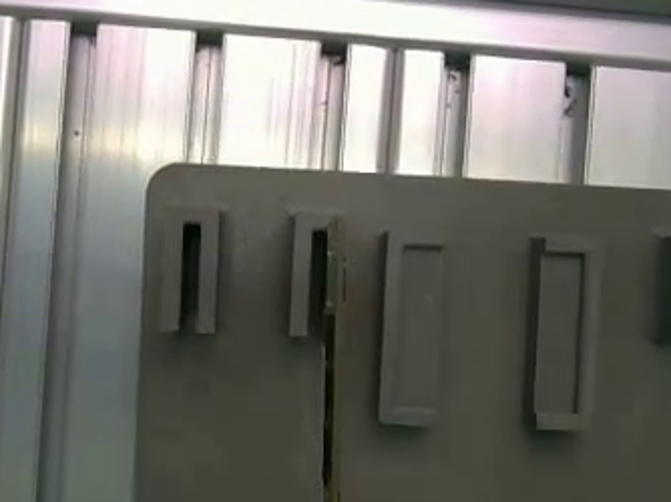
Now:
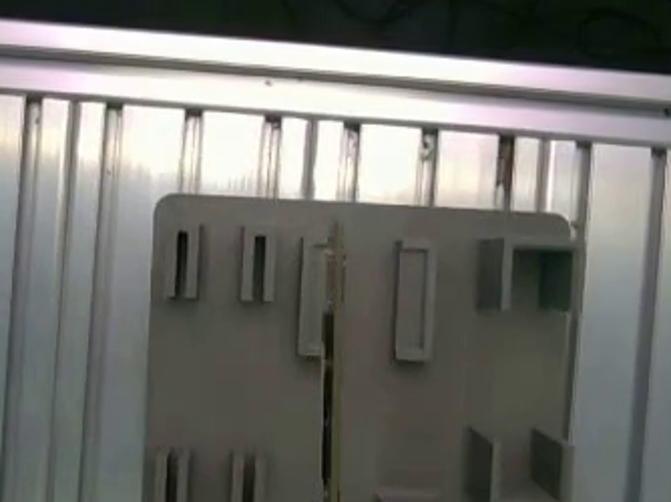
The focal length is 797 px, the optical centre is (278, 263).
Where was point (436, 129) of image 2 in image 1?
[588, 65]
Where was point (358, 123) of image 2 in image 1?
[467, 54]
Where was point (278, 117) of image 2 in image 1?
[341, 45]
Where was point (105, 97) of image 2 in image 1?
[70, 12]
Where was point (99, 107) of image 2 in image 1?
[60, 28]
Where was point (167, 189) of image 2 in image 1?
[168, 156]
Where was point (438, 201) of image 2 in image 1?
[593, 178]
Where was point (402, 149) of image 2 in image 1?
[535, 96]
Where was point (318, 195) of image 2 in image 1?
[404, 168]
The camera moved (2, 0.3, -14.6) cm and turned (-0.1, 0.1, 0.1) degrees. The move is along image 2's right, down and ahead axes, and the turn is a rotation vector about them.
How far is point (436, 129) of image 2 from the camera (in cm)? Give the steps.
Match in image 1: (588, 65)
Lens distortion: small
Without the rotation = (588, 65) rotated by (0.1, -0.1, -0.1) degrees = (586, 63)
Shift in x = 586 - 436 = 150 px
Pixels from centre = 586 - 278 = 308 px
Depth = (focal length · move right - pixels from centre · move ahead) / shift = (797 · 2 - 308 · (-14.6)) / 150 = (1594 - (-4496.8)) / 150 = 6090.8 / 150 = 40.6 cm
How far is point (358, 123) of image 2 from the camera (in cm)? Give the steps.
Match in image 1: (467, 54)
Lens distortion: small
Without the rotation = (467, 54) rotated by (0.1, -0.1, -0.1) degrees = (465, 52)
Shift in x = 465 - 358 = 107 px
Pixels from centre = 465 - 278 = 187 px
Depth = (focal length · move right - pixels from centre · move ahead) / shift = (797 · 2 - 187 · (-14.6)) / 107 = (1594 - (-2730.2)) / 107 = 4324.2 / 107 = 40.4 cm
